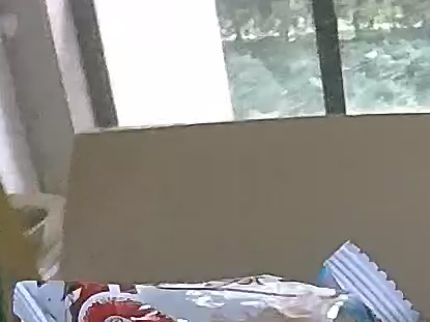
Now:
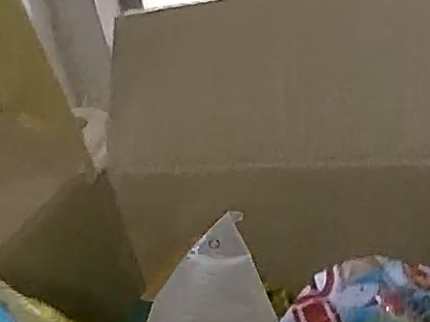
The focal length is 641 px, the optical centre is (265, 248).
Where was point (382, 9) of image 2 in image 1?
[358, 148]
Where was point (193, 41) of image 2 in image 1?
[154, 166]
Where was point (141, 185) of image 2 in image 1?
hidden
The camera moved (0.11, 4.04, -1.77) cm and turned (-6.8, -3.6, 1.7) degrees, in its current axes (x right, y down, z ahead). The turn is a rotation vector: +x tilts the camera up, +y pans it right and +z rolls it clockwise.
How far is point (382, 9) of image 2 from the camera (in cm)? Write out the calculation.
Match in image 1: (358, 148)
Lens distortion: too large to triangulate
Estimated depth ~ 35.6 cm
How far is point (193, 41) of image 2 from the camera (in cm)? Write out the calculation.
Match in image 1: (154, 166)
Lens distortion: too large to triangulate
Estimated depth ~ 40.4 cm
